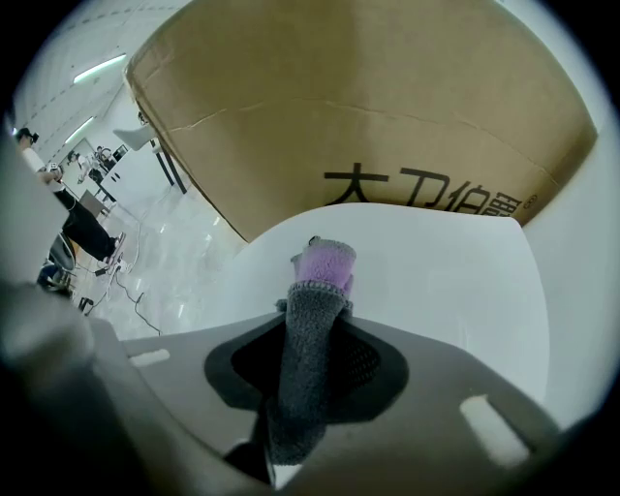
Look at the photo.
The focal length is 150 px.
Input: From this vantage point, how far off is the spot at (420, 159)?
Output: 5.0 in
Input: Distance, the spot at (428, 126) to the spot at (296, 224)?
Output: 6.8 in
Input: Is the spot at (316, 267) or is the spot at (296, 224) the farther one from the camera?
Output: the spot at (296, 224)
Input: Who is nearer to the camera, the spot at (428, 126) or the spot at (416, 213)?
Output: the spot at (428, 126)
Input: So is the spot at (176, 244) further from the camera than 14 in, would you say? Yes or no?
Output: yes
